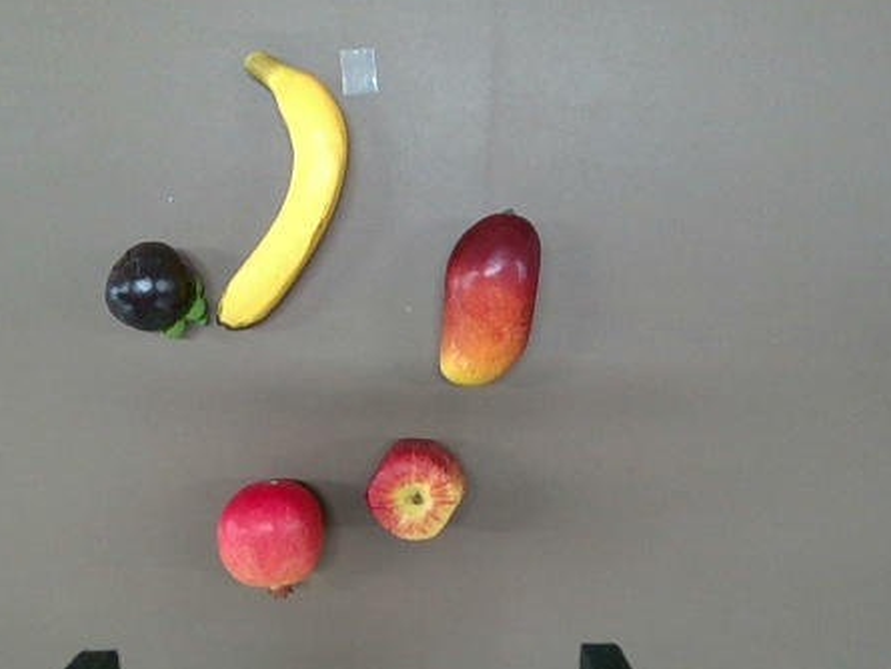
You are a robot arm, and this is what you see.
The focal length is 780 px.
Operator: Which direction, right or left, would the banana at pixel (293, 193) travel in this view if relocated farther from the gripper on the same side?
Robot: left
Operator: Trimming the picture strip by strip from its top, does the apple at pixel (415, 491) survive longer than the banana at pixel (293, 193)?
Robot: yes
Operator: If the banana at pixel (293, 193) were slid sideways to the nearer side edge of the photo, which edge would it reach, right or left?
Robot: left
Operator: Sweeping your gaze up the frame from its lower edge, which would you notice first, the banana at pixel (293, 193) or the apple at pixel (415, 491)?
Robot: the apple
